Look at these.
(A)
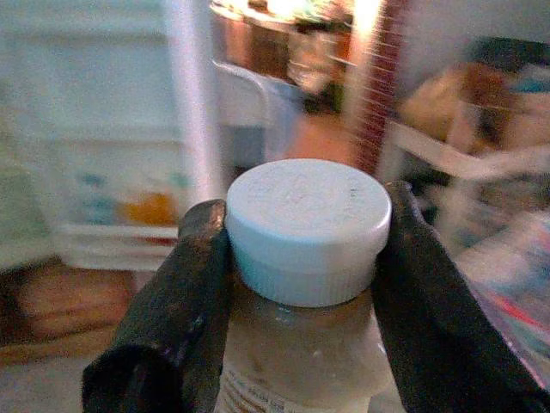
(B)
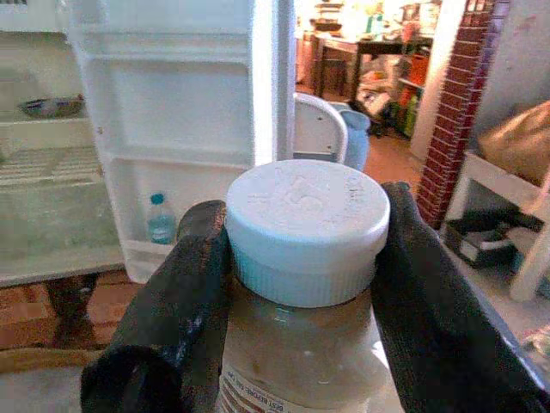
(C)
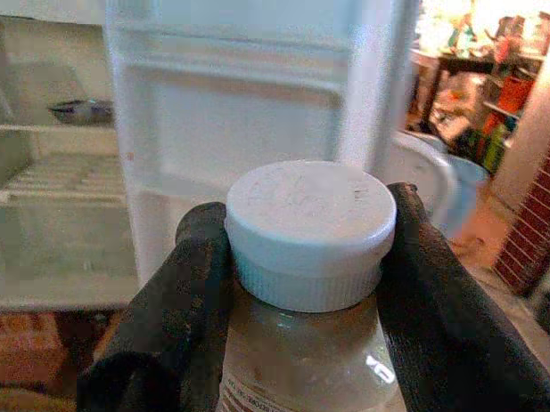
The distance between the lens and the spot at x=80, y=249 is 86.1 centimeters.
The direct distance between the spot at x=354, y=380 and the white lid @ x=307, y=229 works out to 4.2 centimeters.
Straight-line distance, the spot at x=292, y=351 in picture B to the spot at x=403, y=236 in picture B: 3.7 centimeters.
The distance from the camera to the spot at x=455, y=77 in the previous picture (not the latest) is 139.8 centimeters.
